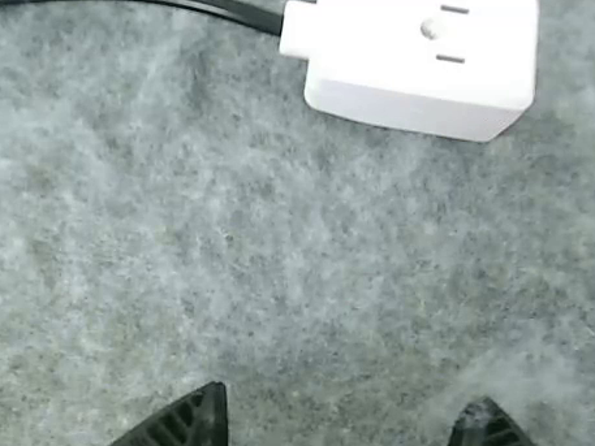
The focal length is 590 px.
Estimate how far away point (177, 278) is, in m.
0.14
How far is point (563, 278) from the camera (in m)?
0.14
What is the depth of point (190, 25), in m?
0.14
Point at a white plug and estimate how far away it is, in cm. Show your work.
Position in the image: (443, 66)
Opposite edges: (307, 68), (535, 68)
Span in pixels = 535 - 307 = 228 px
Real span: about 4.8 cm
Distance from the camera = focal length * real span / span in pixels = 590 * 4.8 / 228 = 12.4 cm
